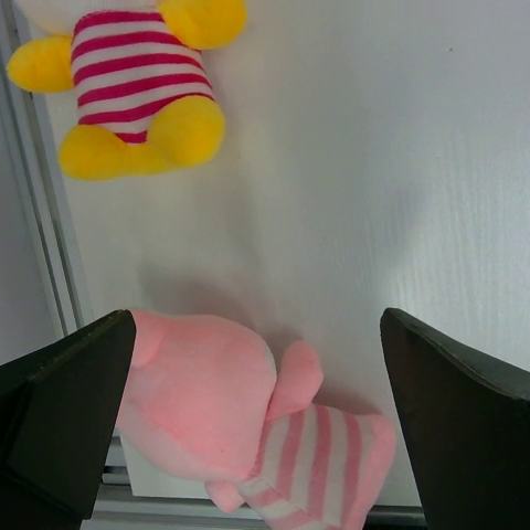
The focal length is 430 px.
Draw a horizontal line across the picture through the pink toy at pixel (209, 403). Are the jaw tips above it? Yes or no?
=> Yes
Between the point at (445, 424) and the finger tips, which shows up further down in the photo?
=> The point at (445, 424)
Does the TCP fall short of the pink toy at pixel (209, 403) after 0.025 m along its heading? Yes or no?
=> No
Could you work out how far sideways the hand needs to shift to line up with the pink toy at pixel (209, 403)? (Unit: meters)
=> left 0.025
